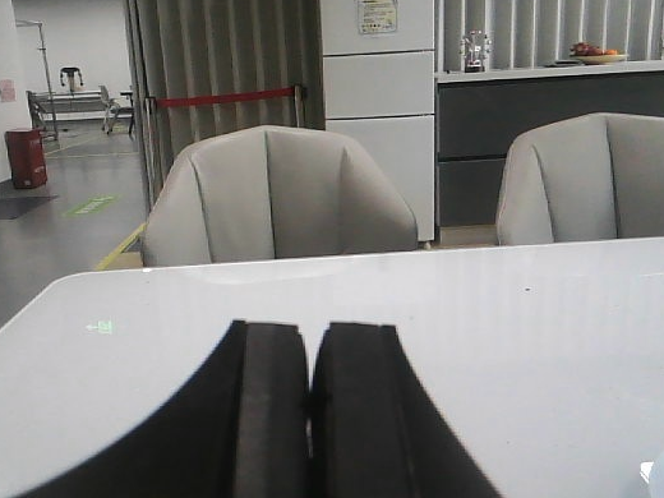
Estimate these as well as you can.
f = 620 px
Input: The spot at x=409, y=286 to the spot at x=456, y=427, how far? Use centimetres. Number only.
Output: 31.5
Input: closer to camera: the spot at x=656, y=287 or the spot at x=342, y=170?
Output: spot at x=656, y=287
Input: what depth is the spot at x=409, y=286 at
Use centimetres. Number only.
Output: 79.7
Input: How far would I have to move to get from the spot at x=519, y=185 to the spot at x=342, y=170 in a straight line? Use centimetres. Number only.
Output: 32.3
